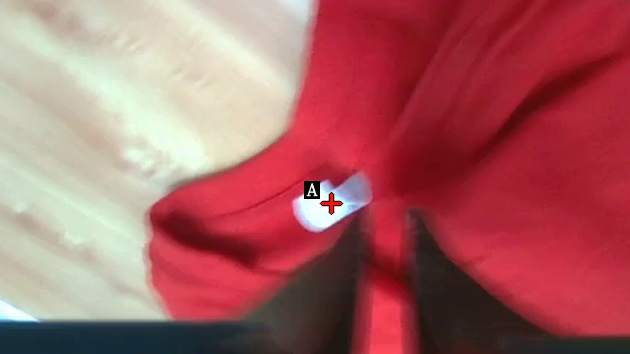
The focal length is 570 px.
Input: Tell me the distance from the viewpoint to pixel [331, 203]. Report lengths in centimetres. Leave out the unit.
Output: 19.6
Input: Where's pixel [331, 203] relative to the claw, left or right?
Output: left
